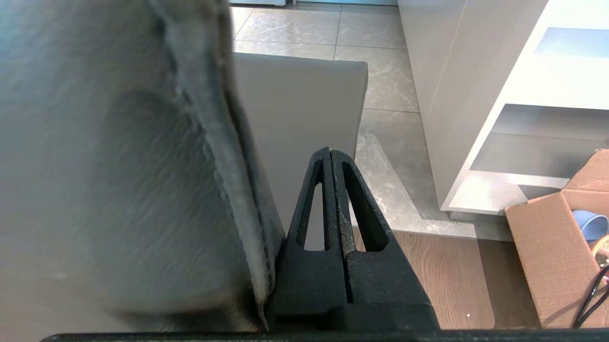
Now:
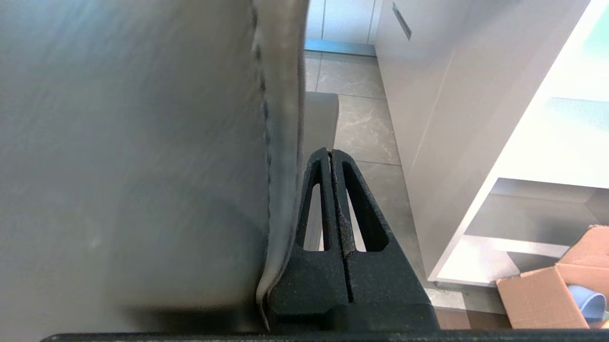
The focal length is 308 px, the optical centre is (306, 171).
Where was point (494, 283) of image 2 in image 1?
[502, 211]
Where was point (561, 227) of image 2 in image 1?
[575, 162]
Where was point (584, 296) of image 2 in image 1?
[586, 218]
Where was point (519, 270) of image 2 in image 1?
[527, 198]
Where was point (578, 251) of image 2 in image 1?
[584, 175]
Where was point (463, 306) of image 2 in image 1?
[474, 235]
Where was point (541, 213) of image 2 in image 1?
[556, 149]
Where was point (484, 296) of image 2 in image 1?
[494, 227]
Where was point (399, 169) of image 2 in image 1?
[418, 116]
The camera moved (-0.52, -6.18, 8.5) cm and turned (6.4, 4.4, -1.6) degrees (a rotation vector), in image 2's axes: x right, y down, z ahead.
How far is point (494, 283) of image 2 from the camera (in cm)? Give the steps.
Same point in image 1: (502, 211)
Lens distortion: small
With the camera's turn undone = (502, 211) rotated by (-6.4, -4.4, 1.6) degrees = (472, 249)
Disparity in y = 249 - 283 = -34 px
Pixels from centre = 249 - 171 = 78 px
Depth = (focal length × move down - pixels from centre × move ahead) / disparity = (308 × (-6.18) - 78 × 8.5) / (-34) = (-1903.44 - 663) / (-34) = -2566.44 / (-34) = 75.5 cm
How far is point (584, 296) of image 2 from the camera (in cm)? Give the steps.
Same point in image 1: (586, 218)
Lens distortion: small
With the camera's turn undone = (586, 218) rotated by (-6.4, -4.4, 1.6) degrees = (550, 257)
Disparity in y = 257 - 296 = -39 px
Pixels from centre = 257 - 171 = 86 px
Depth = (focal length × move down - pixels from centre × move ahead) / disparity = (308 × (-6.18) - 86 × 8.5) / (-39) = (-1903.44 - 731) / (-39) = -2634.44 / (-39) = 67.5 cm
